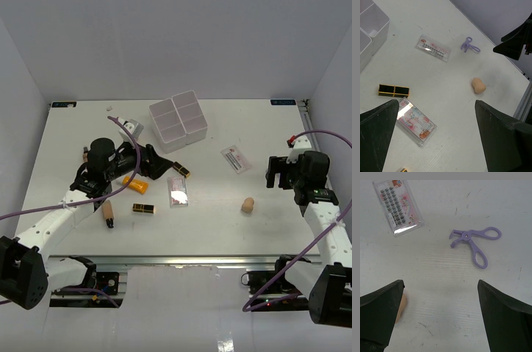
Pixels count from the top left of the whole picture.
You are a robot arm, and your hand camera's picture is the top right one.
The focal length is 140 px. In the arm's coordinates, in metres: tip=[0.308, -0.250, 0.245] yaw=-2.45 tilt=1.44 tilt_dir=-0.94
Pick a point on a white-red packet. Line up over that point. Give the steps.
White-red packet: at (433, 47)
Going straight down, the gripper lands at: (401, 140)
Offset right in the image ≈ 0.065 m
Offset up in the image ≈ 0.317 m
Image right, in the arm's axes = (cos(yaw), sin(yaw)) = (cos(-2.45), sin(-2.45)) = (-0.770, -0.638)
Image up, in the arm's axes = (-sin(yaw), cos(yaw)) = (0.638, -0.770)
Move = offset right × image right + offset up × image up = 0.065 × (-0.770, -0.638) + 0.317 × (0.638, -0.770) = (0.152, -0.286) m
Goal = tip + move = (0.308, -0.250) + (0.152, -0.286) = (0.460, -0.536) m
Distance to move = √(0.152² + (-0.286)²) = 0.324 m
Lined up before the move (within 0.02 m)? 0.324 ≥ 0.02, so no
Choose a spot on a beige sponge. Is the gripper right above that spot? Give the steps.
Beige sponge: at (478, 85)
Going straight down, the gripper lands at: (401, 140)
Offset right in the image ≈ 0.220 m
Offset up in the image ≈ 0.184 m
Image right, in the arm's axes = (cos(yaw), sin(yaw)) = (cos(-2.45), sin(-2.45)) = (-0.770, -0.638)
Image up, in the arm's axes = (-sin(yaw), cos(yaw)) = (0.638, -0.770)
Move = offset right × image right + offset up × image up = 0.220 × (-0.770, -0.638) + 0.184 × (0.638, -0.770) = (-0.052, -0.282) m
Goal = tip + move = (0.308, -0.250) + (-0.052, -0.282) = (0.256, -0.532) m
Distance to move = √((-0.052)² + (-0.282)²) = 0.287 m
Lined up (within 0.02 m)? 0.287 ≥ 0.02, so no
